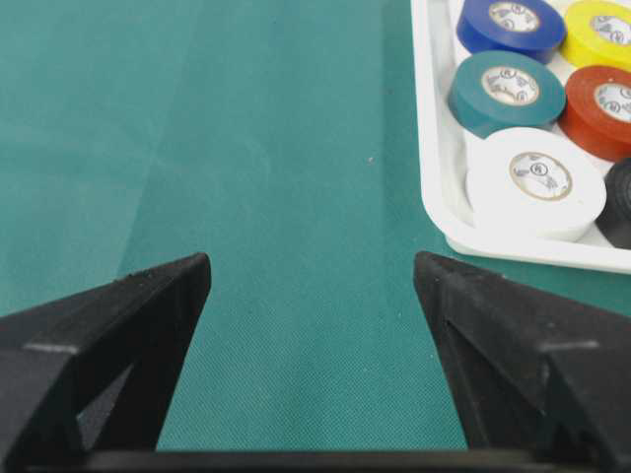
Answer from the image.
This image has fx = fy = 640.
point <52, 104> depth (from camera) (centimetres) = 38.0
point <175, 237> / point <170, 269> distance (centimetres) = 20.4
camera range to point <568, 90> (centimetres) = 40.9
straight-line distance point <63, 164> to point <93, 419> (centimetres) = 26.6
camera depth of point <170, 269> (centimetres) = 13.4
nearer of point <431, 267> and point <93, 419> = point <93, 419>
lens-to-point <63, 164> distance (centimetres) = 35.5
